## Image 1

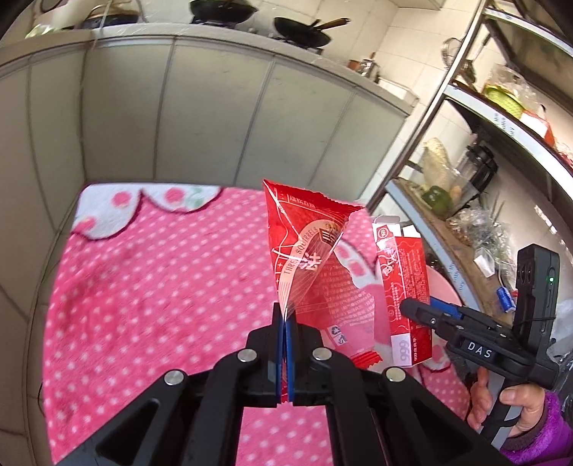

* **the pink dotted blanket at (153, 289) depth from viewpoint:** 216 millimeters
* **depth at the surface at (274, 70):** 779 millimeters
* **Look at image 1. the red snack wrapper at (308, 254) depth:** 117 millimeters
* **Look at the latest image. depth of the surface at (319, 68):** 805 millimeters
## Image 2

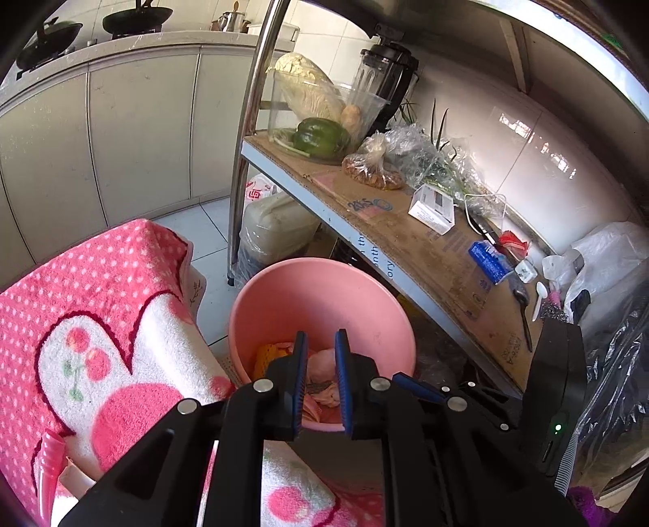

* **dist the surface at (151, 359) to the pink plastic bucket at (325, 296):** 268 millimeters
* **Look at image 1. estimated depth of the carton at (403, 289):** 217 millimeters
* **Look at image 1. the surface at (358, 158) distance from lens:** 1210 millimeters
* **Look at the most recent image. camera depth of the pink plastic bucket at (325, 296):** 387 millimeters
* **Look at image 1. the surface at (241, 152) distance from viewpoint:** 1025 millimeters
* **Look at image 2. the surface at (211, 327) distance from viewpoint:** 703 millimeters
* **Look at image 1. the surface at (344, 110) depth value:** 984 millimeters
